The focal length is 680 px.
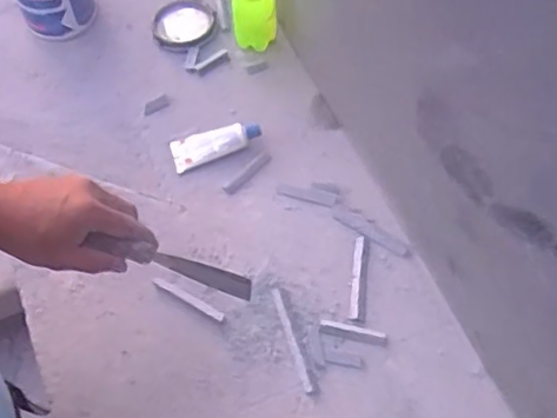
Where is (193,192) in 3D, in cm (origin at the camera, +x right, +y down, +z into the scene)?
(-10.2, -2.0, 80.8)

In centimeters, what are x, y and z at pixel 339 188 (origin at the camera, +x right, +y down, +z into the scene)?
(7.1, -2.3, 80.1)

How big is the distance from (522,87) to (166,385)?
445 mm

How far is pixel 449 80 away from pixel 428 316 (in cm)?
26.4

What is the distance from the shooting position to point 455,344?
2.309 ft

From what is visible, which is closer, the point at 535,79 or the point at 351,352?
the point at 535,79

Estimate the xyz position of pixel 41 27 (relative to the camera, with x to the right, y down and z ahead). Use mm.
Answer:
(-329, -252, 924)

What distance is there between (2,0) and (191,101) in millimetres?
380

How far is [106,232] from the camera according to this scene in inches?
22.15

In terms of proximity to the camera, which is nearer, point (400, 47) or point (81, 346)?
point (400, 47)

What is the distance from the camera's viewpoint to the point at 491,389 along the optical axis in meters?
0.685

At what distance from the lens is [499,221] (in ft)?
1.877

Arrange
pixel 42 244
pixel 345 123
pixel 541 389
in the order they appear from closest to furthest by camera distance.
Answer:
pixel 42 244
pixel 541 389
pixel 345 123

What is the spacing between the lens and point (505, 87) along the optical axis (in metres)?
0.504

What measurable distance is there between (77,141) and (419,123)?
443 mm

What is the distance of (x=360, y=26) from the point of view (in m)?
0.731

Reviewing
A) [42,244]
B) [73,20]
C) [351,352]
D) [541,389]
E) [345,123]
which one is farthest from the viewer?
[73,20]

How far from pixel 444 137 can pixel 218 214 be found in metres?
0.295

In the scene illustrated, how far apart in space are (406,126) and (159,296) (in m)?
0.320

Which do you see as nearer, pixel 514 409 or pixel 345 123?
pixel 514 409

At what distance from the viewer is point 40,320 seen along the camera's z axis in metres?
0.734

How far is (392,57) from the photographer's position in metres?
0.673

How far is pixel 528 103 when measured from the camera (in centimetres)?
48.7
